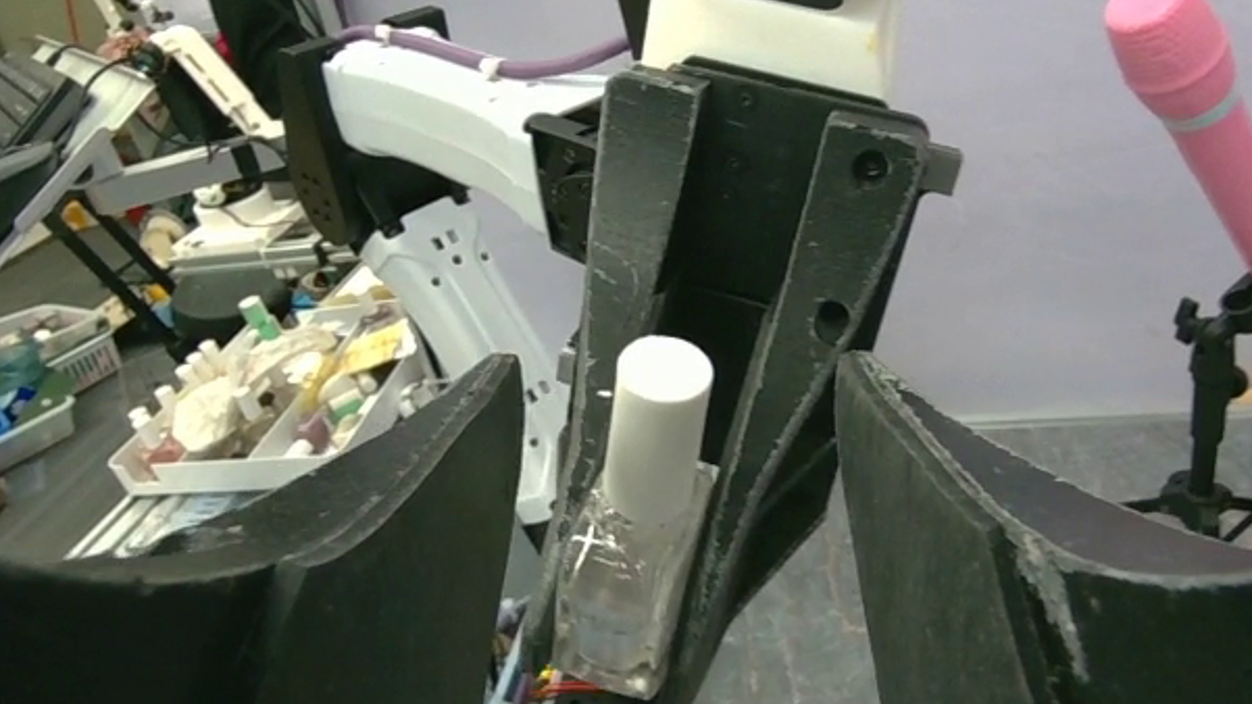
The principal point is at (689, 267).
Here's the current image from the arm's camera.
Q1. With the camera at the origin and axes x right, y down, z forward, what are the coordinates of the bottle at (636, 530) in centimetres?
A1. (-0.9, 4.6, 15.8)

